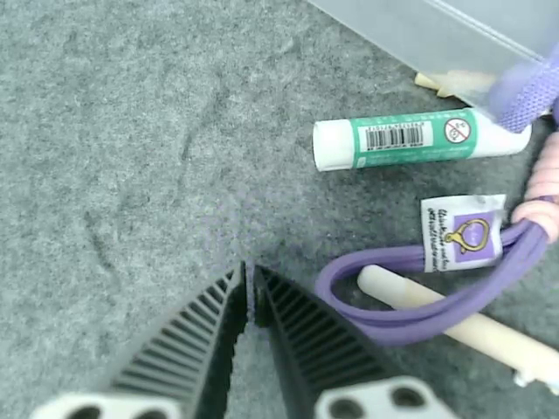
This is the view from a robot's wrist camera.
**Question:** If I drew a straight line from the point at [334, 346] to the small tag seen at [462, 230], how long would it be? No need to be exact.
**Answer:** 82 mm

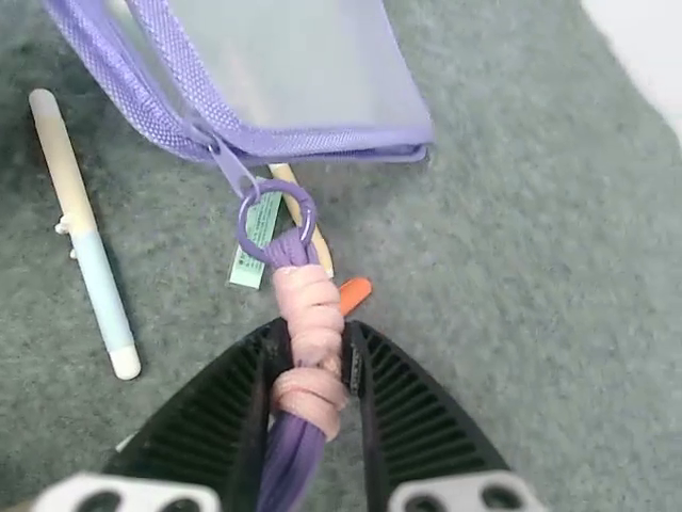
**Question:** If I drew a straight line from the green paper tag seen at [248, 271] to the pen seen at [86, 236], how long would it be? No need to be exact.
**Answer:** 76 mm

